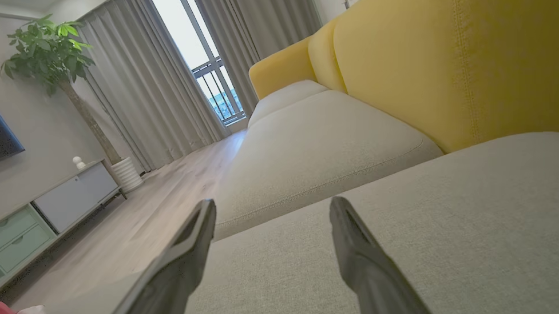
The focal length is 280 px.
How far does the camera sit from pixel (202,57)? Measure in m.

Estimated at 3.72 m.

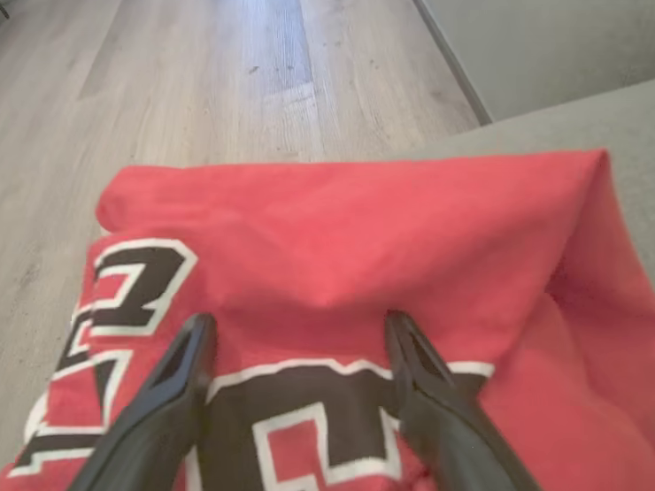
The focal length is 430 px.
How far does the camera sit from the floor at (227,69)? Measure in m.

Estimated at 1.20 m.

